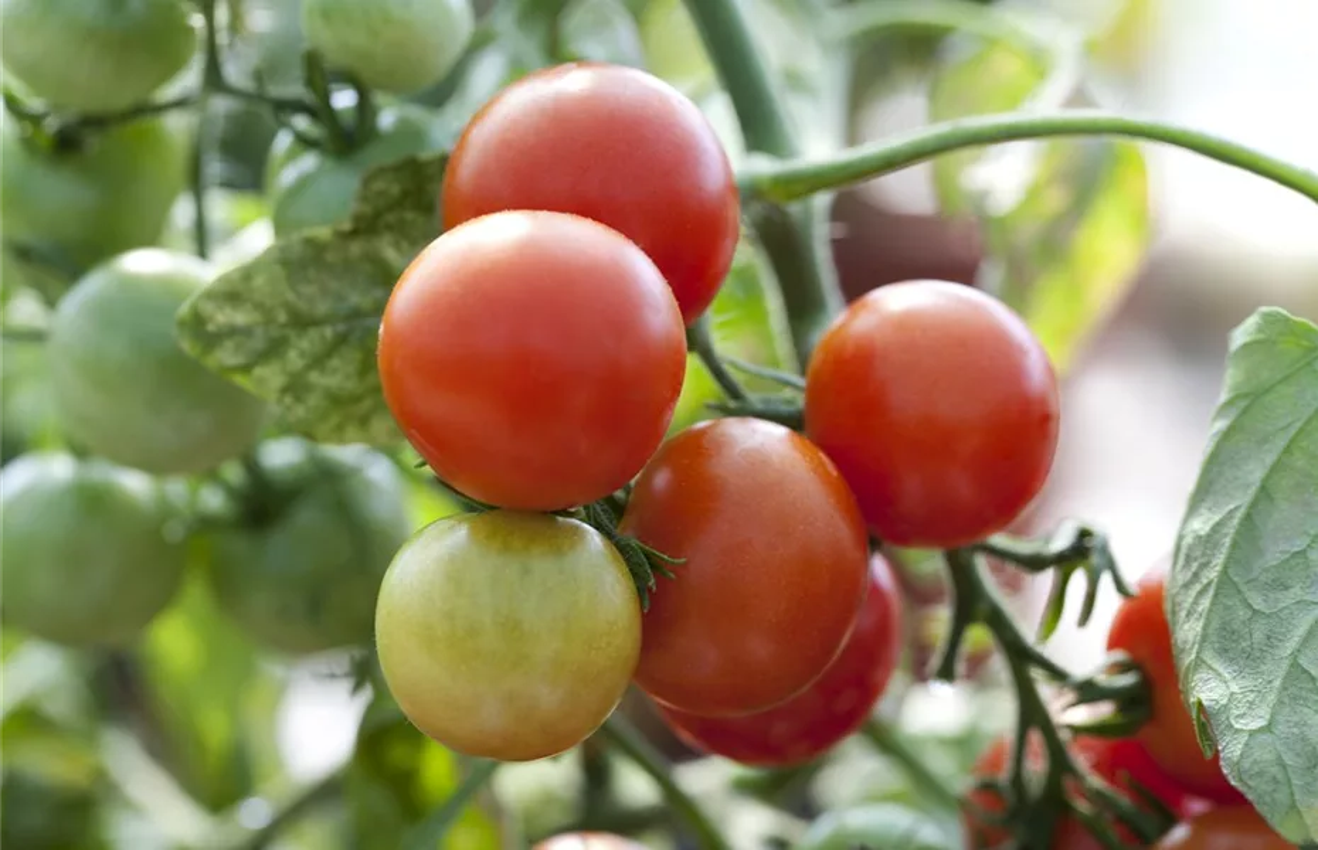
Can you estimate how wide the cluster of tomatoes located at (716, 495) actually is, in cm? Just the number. 8.3
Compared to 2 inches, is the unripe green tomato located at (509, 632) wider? nope
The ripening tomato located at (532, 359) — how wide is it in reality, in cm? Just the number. 3.3
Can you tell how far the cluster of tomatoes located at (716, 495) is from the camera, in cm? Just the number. 25.7
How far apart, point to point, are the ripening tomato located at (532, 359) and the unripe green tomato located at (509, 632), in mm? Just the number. 30
